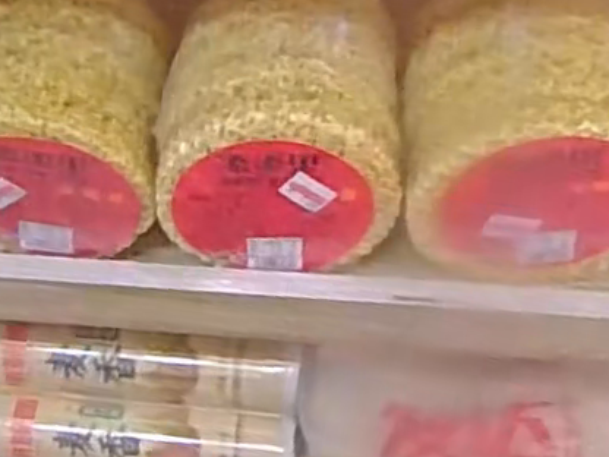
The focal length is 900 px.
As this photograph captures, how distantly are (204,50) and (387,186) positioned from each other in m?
0.107

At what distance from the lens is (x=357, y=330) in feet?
2.017

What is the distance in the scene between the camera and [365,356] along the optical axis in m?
0.616

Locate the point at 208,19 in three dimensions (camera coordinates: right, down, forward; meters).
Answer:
(-0.047, -0.101, 0.436)

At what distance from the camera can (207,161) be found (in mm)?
396

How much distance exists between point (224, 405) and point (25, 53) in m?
0.307

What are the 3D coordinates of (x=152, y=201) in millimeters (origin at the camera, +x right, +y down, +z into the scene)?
(-71, -13, 421)

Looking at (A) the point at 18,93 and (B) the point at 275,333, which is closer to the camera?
(A) the point at 18,93

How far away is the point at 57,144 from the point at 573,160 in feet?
0.723

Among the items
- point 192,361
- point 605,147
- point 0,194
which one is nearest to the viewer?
point 605,147

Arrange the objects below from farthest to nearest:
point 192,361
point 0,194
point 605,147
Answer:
point 192,361, point 0,194, point 605,147

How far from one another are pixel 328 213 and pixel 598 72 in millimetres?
132

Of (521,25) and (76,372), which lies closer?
(521,25)

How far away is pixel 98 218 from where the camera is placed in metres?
0.437

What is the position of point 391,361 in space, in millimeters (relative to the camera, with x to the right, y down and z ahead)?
(59, 90, 613)

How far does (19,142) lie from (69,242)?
79mm

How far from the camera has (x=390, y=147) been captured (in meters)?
0.412

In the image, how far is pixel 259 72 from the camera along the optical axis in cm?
39.7

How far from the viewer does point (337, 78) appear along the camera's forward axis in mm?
403

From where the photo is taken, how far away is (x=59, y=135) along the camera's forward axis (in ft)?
1.275

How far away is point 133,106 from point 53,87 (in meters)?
0.044

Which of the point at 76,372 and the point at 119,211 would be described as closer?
the point at 119,211

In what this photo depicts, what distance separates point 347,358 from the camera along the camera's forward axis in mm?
617
